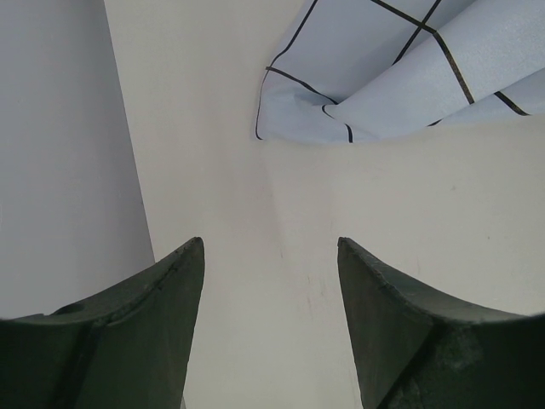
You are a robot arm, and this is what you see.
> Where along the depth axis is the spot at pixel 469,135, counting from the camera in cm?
20.9 cm
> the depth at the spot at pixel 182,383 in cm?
11.5 cm
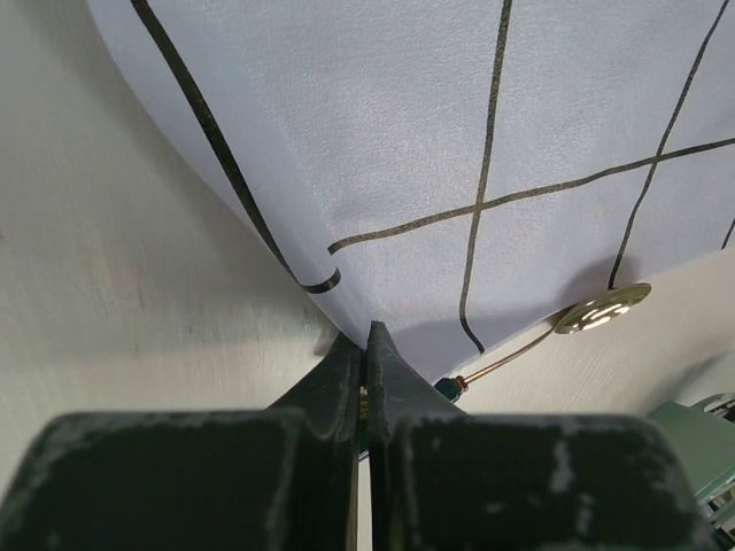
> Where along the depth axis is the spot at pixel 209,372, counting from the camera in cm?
13.7 cm
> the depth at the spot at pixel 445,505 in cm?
3.0 cm
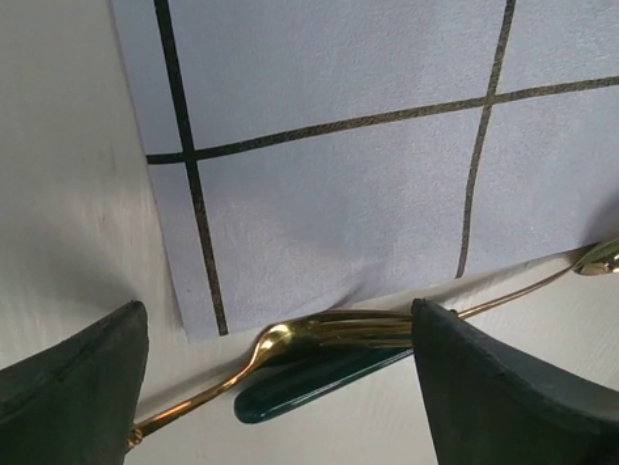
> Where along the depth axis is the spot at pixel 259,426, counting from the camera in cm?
20.5 cm
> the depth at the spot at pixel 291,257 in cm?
15.5 cm
